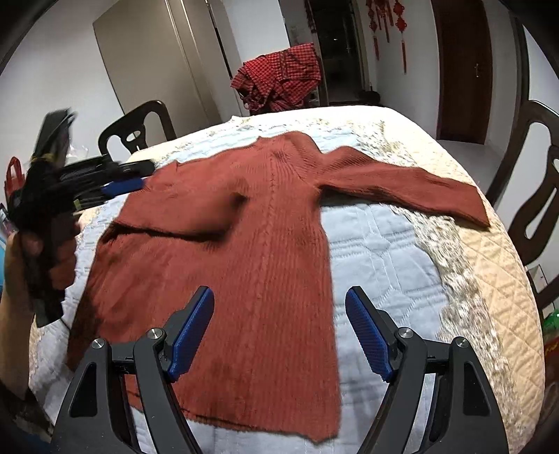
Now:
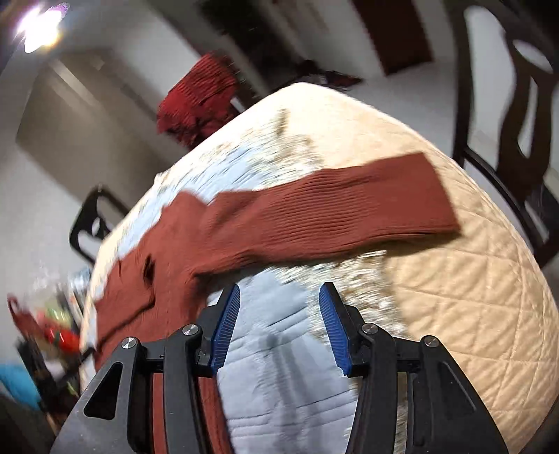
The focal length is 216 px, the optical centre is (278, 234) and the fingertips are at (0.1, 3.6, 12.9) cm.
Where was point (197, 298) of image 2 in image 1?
[315, 204]
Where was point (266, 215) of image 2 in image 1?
[384, 174]
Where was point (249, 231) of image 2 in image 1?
[369, 177]
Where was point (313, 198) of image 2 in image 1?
[415, 179]
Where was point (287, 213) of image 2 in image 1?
[398, 179]
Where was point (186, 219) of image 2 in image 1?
[302, 150]
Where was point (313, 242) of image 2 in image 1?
[416, 199]
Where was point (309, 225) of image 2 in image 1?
[412, 190]
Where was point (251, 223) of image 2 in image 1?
[372, 173]
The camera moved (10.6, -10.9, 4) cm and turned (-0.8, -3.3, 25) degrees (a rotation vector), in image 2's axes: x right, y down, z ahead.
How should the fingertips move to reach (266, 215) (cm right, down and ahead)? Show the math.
Same point in image 1: (384, 174)
Lens distortion: too large to triangulate
Depth by eye ≈ 17.8 cm
Right of the camera = (x - centre x) * depth / focal length = (266 - 278) * 17.8 / 216 = -1.0 cm
Down from the camera = (y - centre y) * depth / focal length = (215 - 234) * 17.8 / 216 = -1.6 cm
Offset = (right, down, depth) - fingertips = (-1.0, -1.6, 17.8) - (0.1, 3.6, 12.9) = (-1.1, -5.2, 4.9) cm
Between the fingers? no
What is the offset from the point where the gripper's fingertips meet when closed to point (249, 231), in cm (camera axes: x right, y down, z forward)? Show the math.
Same point in image 1: (369, 177)
Lens distortion: too large to triangulate
Depth by eye ≈ 17.7 cm
Right of the camera = (x - centre x) * depth / focal length = (249 - 278) * 17.7 / 216 = -2.4 cm
Down from the camera = (y - centre y) * depth / focal length = (231 - 234) * 17.7 / 216 = -0.2 cm
Offset = (right, down, depth) - fingertips = (-2.4, -0.2, 17.7) - (0.1, 3.6, 12.9) = (-2.5, -3.8, 4.8) cm
Between the fingers? no
